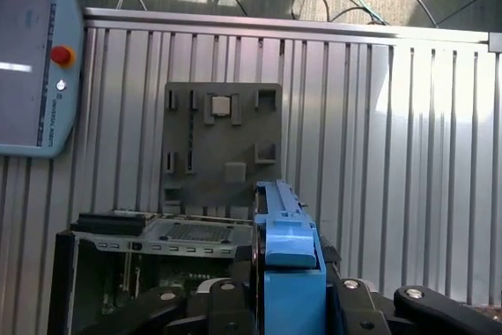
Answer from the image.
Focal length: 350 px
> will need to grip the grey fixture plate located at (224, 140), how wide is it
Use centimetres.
Roughly 20.4 cm
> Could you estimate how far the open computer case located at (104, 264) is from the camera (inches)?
Roughly 22.8 in
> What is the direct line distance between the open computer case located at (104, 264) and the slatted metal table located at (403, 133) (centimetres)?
Roughly 56.7 cm
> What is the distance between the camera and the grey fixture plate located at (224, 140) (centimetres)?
Roughly 61.4 cm
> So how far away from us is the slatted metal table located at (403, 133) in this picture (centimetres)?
Roughly 63.3 cm
